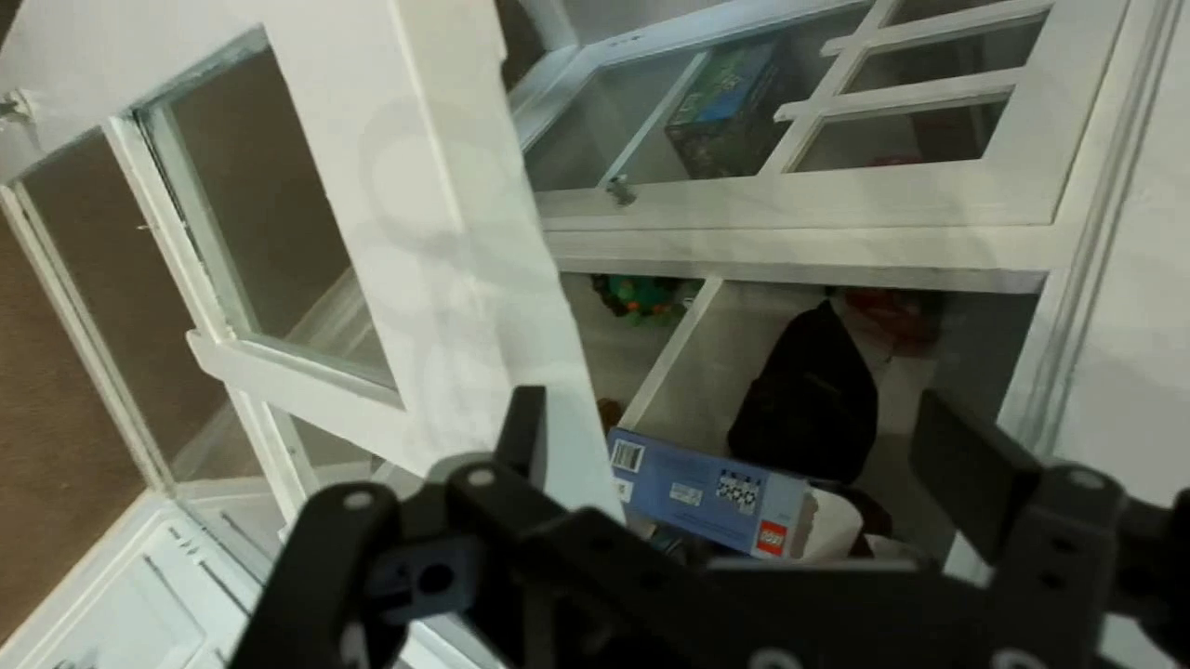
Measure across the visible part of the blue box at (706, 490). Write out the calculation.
Actual span ≈ 5.8 cm
Edges: (694, 532), (716, 457)
Span in the image = √((716 - 694)² + (532 - 457)²) = 78 px
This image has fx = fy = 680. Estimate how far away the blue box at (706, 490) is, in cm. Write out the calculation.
Depth = focal length · actual span / span in the image = 680 · 5.8 / 78 = 50.6 cm
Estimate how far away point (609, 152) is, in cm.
103.7
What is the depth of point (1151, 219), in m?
0.432
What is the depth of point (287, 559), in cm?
9.4
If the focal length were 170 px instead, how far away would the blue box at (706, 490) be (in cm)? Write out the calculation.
Depth = focal length · actual span / span in the image = 170 · 5.8 / 78 = 12.6 cm
